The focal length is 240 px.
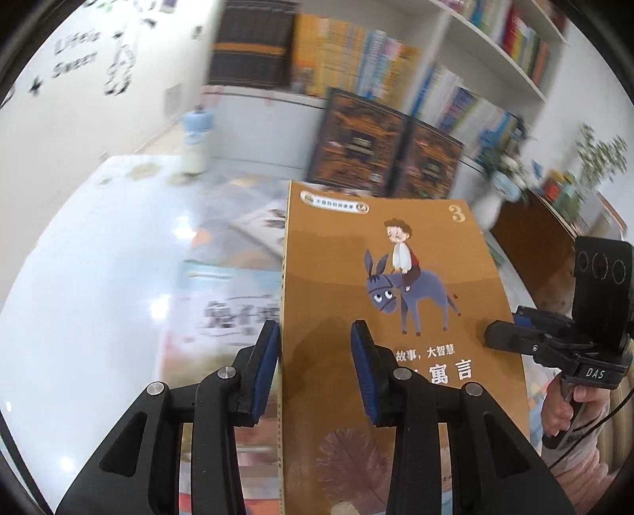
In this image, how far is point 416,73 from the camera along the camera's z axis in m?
0.438

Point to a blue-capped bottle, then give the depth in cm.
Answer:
(196, 135), 39.5 cm

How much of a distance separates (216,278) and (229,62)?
486mm

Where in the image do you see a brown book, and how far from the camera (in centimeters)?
(396,277), 15.1 centimeters

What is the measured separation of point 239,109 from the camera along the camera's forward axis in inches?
18.14

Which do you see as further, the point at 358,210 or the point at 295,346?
the point at 358,210

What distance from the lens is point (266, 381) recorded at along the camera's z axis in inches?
3.06

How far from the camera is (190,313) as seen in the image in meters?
0.234

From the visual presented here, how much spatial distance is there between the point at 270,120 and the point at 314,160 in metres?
0.146

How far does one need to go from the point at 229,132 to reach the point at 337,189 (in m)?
0.297

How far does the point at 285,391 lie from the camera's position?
103 mm

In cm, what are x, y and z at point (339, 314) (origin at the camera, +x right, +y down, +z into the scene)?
(1.4, 2.7, 12.8)

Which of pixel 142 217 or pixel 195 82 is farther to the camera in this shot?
pixel 195 82

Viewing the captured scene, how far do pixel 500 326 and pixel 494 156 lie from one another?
0.769 metres

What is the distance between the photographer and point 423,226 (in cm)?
17.4

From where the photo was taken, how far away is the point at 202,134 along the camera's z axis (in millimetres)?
402

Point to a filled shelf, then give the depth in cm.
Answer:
(337, 56), 42.3 cm

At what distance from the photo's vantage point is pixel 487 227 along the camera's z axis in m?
0.662

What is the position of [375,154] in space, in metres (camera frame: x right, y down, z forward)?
(0.148, -0.265, 0.534)

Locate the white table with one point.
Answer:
(99, 258)
